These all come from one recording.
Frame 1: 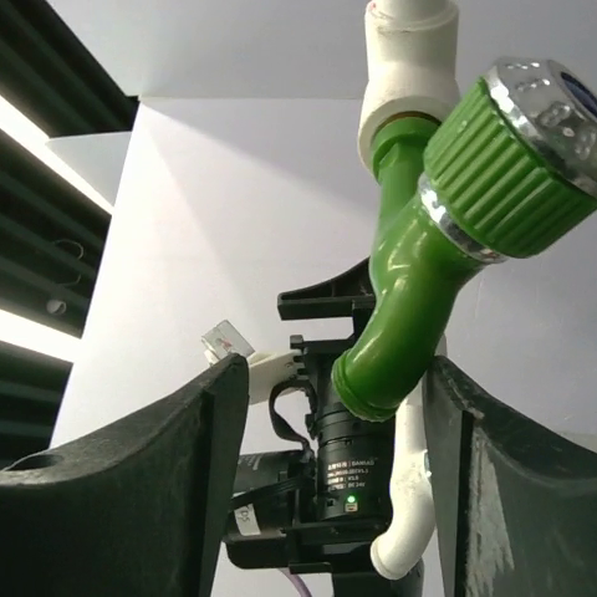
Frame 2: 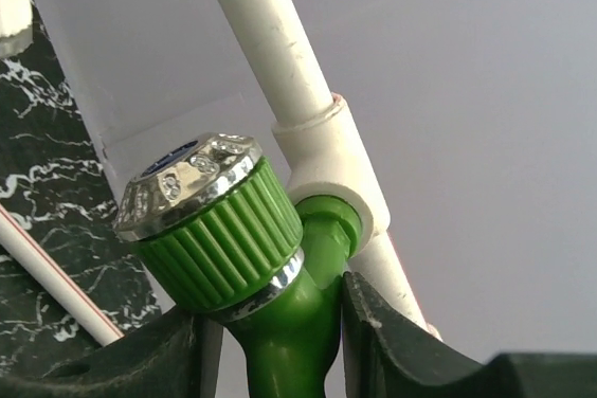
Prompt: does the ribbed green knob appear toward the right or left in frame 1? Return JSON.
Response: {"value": "right"}

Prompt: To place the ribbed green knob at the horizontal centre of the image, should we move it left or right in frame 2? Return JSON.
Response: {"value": "right"}

